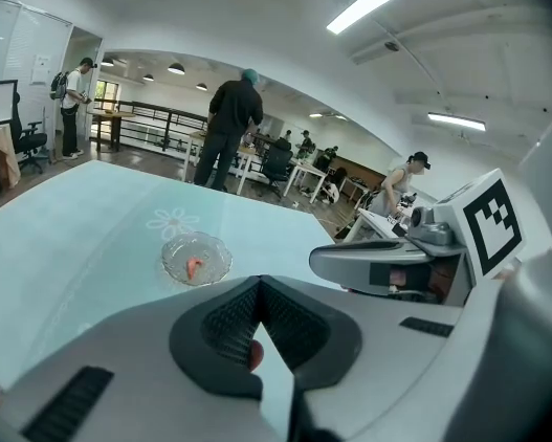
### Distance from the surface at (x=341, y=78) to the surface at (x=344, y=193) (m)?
Looks like 3.991 m.

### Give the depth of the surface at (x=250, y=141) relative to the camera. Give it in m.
Depth: 2.348 m.

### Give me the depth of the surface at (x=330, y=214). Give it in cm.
It's about 339.5 cm away.

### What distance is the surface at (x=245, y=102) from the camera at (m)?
About 1.391 m from the camera.

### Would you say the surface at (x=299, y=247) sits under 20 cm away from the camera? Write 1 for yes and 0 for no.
0

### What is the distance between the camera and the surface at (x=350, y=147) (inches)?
About 200.3 in from the camera.

